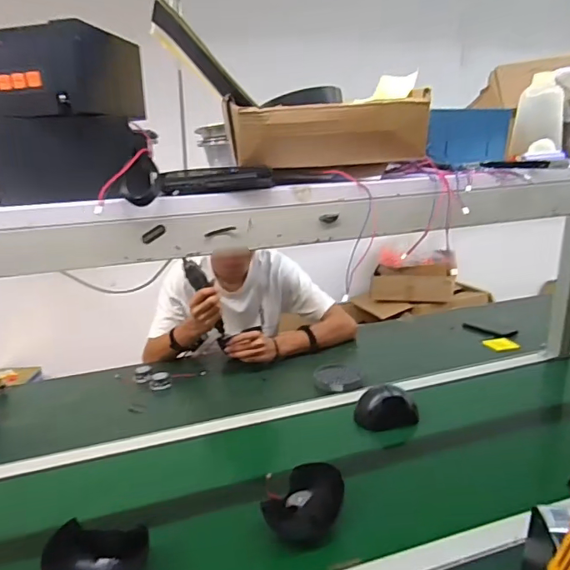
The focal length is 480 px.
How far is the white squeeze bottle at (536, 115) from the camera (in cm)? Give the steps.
Edge pixels: (554, 72), (515, 158)
Real size ≈ 13.8 cm
Size in the image = √((554 - 515)² + (158 - 72)²) = 94 px
Depth = focal length × real size / size in the image = 480 × 13.8 / 94 = 70.5 cm
